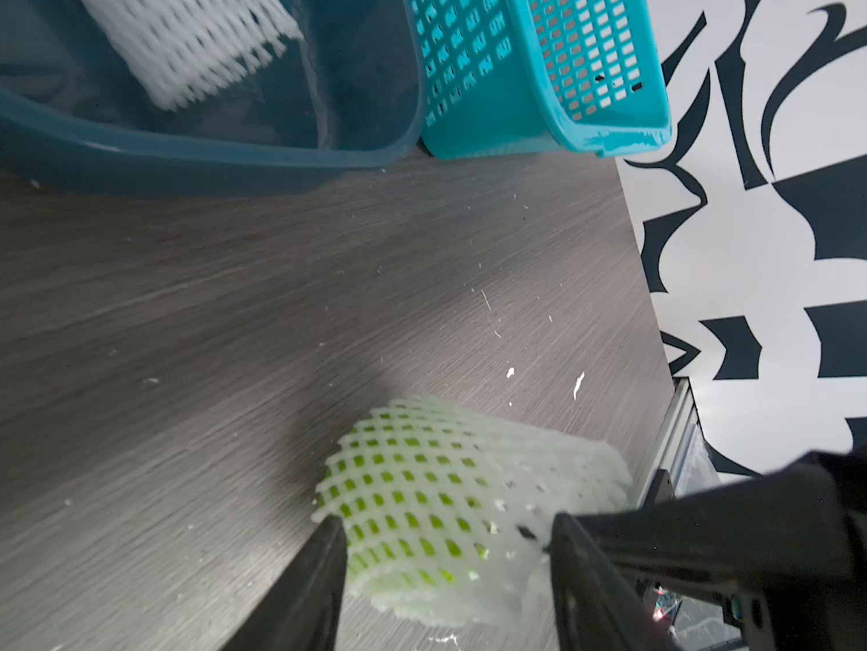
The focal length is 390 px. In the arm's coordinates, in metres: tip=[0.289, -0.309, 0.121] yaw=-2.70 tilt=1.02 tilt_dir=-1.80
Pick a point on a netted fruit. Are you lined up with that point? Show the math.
Netted fruit: at (417, 489)
Going straight down, the gripper lands at: (270, 493)
Offset right in the picture ≈ 0.020 m
Offset up in the picture ≈ 0.006 m
Picture right, in the arm's axes = (cos(yaw), sin(yaw)) = (cos(-2.70), sin(-2.70)) = (-0.904, -0.427)
Picture up, in the arm's axes = (-sin(yaw), cos(yaw)) = (0.427, -0.904)
Move = offset right × picture right + offset up × picture up = 0.020 × (-0.904, -0.427) + 0.006 × (0.427, -0.904) = (-0.016, -0.014) m
Target = tip + move = (0.289, -0.309) + (-0.016, -0.014) = (0.273, -0.323) m
Length of the move = √((-0.016)² + (-0.014)²) = 0.021 m
Lined up (within 0.02 m)? 0.021 ≥ 0.02, so no
